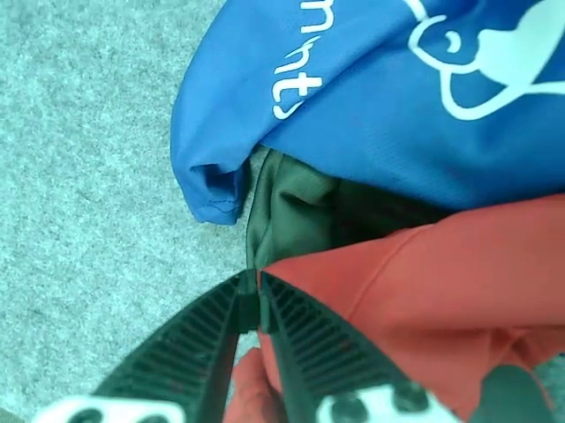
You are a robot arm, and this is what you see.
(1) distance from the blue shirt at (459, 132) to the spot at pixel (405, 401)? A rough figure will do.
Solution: ~3 inches
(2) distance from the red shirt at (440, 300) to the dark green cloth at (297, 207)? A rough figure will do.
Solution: ~3 inches
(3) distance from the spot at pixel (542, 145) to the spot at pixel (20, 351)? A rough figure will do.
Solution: ~11 inches
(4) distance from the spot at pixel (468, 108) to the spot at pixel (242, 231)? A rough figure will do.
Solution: ~5 inches
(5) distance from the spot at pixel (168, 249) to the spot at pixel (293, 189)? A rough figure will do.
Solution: ~4 inches
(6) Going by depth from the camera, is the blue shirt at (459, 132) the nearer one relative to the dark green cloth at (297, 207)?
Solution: Yep
